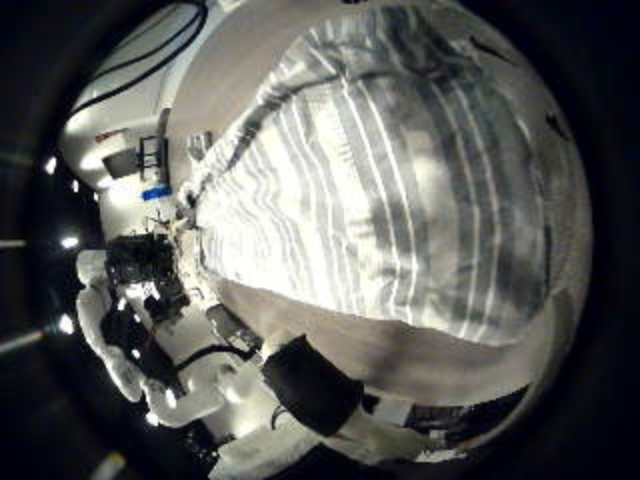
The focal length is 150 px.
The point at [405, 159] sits 84 mm from the camera.
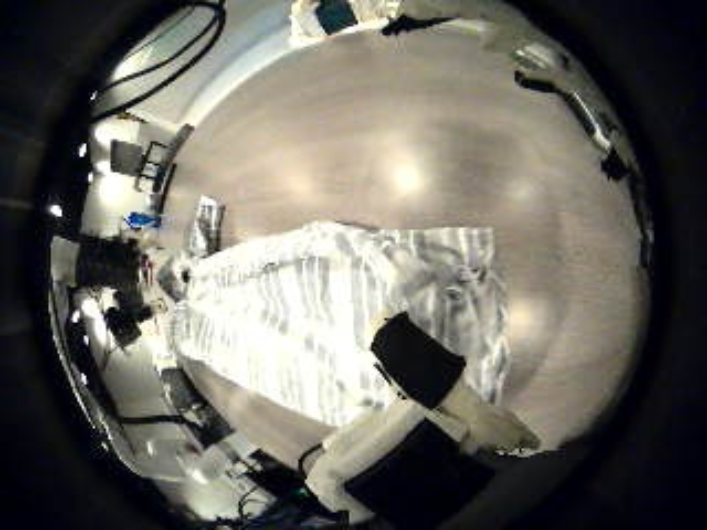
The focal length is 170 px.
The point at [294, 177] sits 211 mm from the camera.
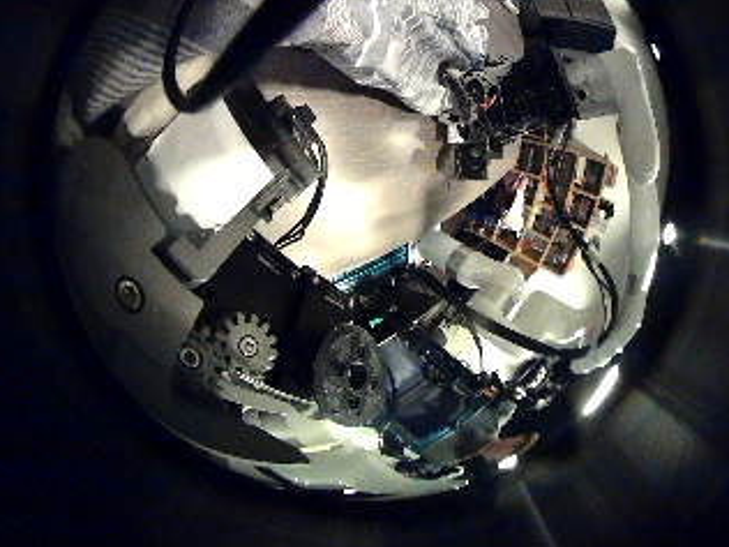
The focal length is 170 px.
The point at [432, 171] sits 271 mm from the camera.
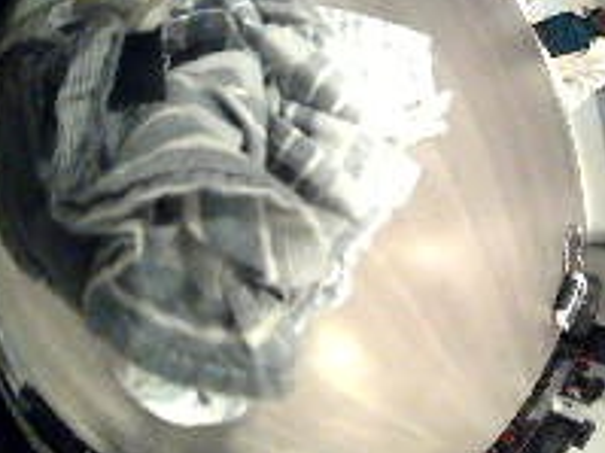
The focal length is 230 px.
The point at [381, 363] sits 211 mm from the camera.
